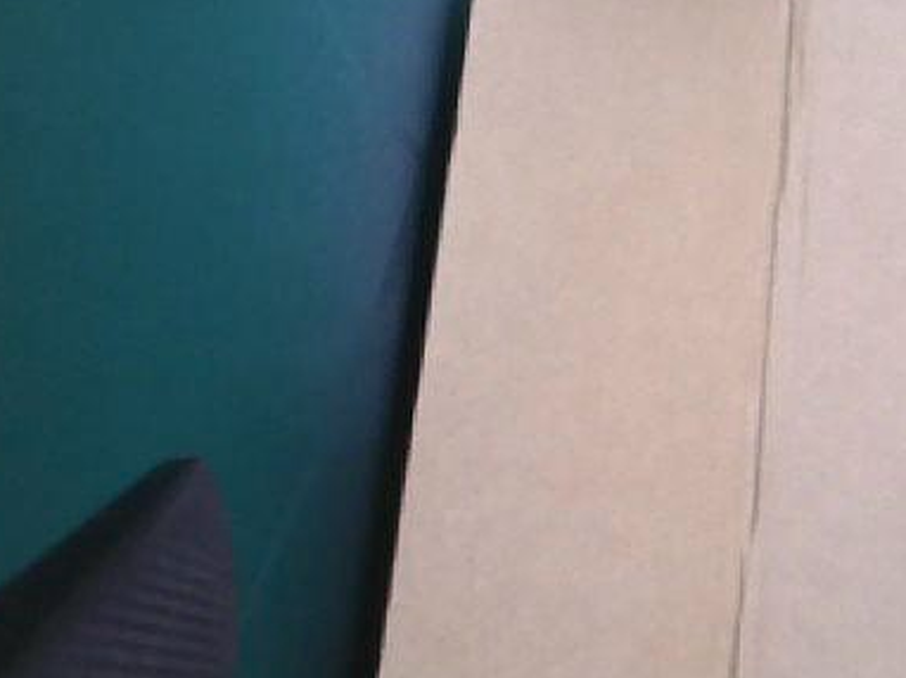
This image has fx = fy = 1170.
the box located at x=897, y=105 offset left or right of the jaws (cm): right: 10
